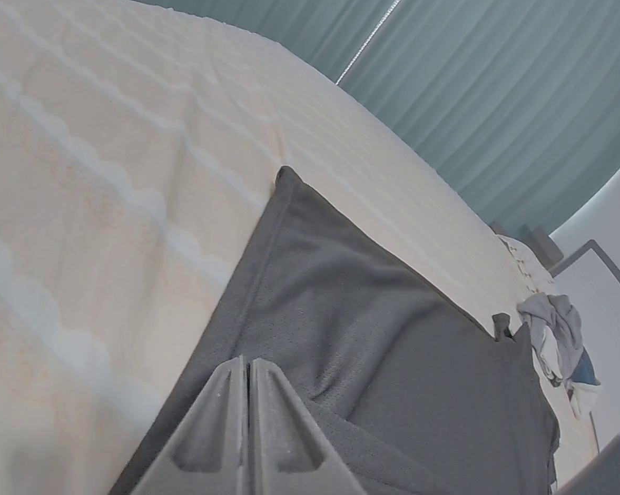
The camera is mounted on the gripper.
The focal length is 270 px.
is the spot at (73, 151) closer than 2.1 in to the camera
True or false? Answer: false
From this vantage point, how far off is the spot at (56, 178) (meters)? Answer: Maybe 0.097 m.
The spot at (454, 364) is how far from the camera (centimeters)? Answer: Approximately 22.7 cm.
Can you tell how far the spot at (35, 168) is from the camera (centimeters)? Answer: Looks like 8.9 cm.
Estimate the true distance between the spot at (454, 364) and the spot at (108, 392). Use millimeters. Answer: Around 256 mm.
